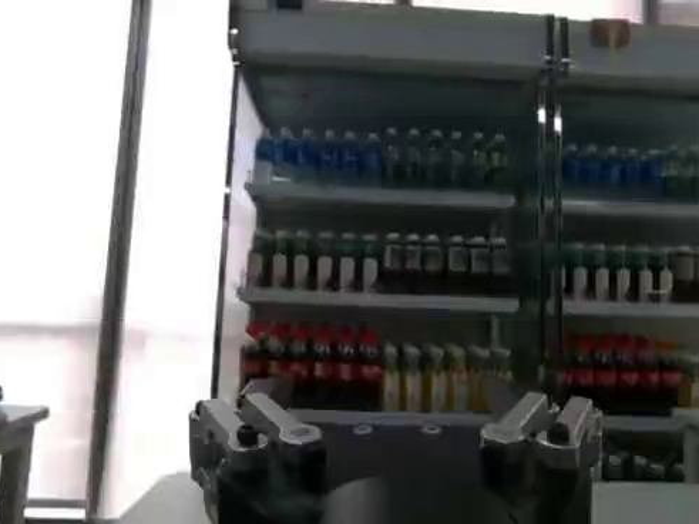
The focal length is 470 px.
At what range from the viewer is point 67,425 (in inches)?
80.02

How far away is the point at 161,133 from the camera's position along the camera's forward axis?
2.165 m

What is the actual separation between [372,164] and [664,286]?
105.8 cm

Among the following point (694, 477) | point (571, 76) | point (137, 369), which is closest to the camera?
point (694, 477)

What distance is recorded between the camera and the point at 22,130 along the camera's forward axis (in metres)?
2.144

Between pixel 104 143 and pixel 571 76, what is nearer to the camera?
pixel 571 76

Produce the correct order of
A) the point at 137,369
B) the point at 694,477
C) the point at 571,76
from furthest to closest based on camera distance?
the point at 137,369
the point at 571,76
the point at 694,477

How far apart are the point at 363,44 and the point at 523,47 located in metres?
0.509

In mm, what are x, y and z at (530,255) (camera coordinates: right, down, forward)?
(563, -19, 1446)

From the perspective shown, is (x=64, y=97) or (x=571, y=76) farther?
(x=64, y=97)

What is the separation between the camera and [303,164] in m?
1.583

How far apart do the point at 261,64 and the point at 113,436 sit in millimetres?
1628

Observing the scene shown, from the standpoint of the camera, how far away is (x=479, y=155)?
5.230ft

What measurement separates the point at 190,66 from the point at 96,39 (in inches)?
17.67

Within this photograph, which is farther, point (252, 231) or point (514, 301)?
point (252, 231)

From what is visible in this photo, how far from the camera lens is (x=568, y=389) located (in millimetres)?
1446

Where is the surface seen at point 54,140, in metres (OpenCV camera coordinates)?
(-1.331, -0.549, 2.147)

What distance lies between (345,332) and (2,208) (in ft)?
5.571

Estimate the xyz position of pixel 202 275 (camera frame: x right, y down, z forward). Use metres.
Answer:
(-0.649, 0.061, 2.101)

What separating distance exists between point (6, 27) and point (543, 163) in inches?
95.09

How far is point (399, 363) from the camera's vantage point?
1479 millimetres

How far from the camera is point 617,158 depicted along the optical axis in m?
1.621

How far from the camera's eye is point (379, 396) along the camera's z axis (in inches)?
57.39
